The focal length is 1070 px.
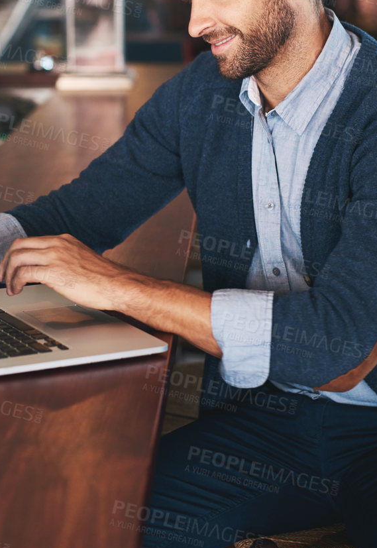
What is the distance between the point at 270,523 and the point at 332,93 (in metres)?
0.74

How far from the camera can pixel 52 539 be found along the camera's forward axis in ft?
3.44

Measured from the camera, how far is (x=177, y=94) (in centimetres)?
208

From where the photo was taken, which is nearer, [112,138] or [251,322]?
[251,322]

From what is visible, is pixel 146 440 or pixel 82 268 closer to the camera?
pixel 146 440

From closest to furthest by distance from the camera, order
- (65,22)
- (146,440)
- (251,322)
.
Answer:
(146,440), (251,322), (65,22)

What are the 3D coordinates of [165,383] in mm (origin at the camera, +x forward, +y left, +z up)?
(1448, 31, -146)

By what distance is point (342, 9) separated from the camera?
12.4m

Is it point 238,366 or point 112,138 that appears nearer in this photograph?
point 238,366

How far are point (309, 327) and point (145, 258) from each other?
54 cm

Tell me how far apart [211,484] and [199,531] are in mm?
79

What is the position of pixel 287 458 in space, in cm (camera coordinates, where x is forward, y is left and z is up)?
(190, -17, -32)

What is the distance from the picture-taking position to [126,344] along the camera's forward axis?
1.53 metres

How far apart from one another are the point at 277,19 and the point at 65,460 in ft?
3.10

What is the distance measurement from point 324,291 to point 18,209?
2.12ft

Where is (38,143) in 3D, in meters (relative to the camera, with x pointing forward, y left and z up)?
(2.98, 0.42, 0.37)

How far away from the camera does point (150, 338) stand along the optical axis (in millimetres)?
1561

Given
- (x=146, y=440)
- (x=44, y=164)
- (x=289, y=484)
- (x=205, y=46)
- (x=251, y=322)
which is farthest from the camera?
(x=205, y=46)

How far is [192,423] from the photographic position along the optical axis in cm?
200

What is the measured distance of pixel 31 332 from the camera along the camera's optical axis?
156 cm

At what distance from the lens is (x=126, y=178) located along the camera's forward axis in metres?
2.08

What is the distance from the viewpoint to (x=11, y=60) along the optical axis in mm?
4675

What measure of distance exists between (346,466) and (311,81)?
0.66m
